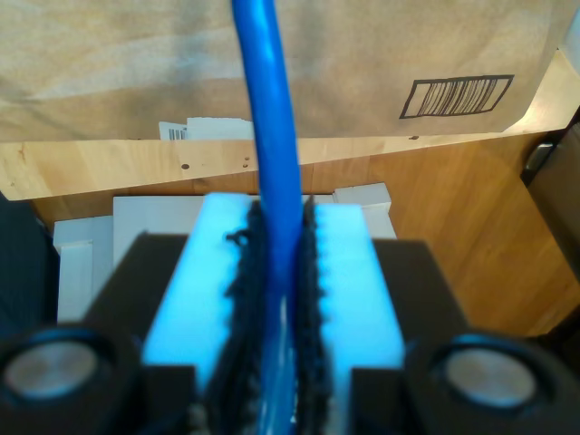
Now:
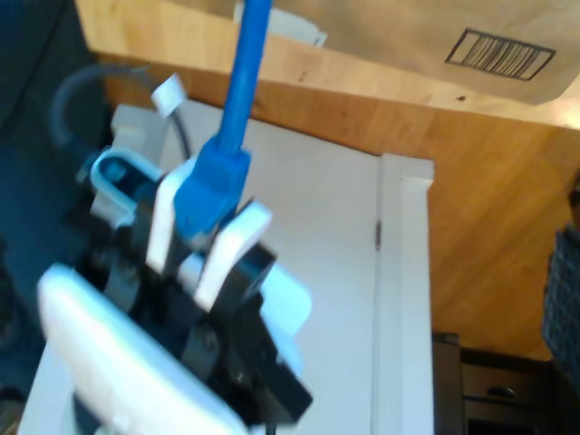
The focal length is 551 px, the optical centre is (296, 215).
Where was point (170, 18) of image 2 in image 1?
[88, 147]
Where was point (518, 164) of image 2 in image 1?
[465, 161]
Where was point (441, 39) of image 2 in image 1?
[391, 97]
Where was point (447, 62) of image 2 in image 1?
[402, 117]
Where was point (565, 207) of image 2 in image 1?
[521, 187]
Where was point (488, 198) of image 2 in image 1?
[446, 202]
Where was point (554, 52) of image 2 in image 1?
[511, 76]
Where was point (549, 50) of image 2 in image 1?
[506, 76]
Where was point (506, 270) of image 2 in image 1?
[483, 263]
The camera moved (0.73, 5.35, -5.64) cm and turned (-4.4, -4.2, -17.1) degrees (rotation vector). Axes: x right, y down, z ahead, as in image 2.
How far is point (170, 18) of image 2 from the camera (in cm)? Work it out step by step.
Match in image 1: (88, 147)
Lens distortion: small
Without the rotation = (88, 147) rotated by (4.4, 4.2, 17.1) degrees = (164, 54)
Shift in y = 54 − 18 = 36 px
Pixels from centre = 54 − 215 = -161 px
Depth = (focal length × move down − pixels from centre × move ahead) ÷ shift = (551 × 5.35 − (-161) × (-5.64)) ÷ 36 = (2947.85 − 908.04) ÷ 36 = 2039.81 ÷ 36 = 56.7 cm
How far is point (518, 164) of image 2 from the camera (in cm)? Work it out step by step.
Match in image 1: (465, 161)
Lens distortion: small
Without the rotation = (465, 161) rotated by (4.4, 4.2, 17.1) degrees = (526, 177)
Shift in y = 177 − 164 = 13 px
Pixels from centre = 177 − 215 = -38 px
Depth = (focal length × move down − pixels from centre × move ahead) ÷ shift = (551 × 5.35 − (-38) × (-5.64)) ÷ 13 = (2947.85 − 214.32) ÷ 13 = 2733.53 ÷ 13 = 210.3 cm
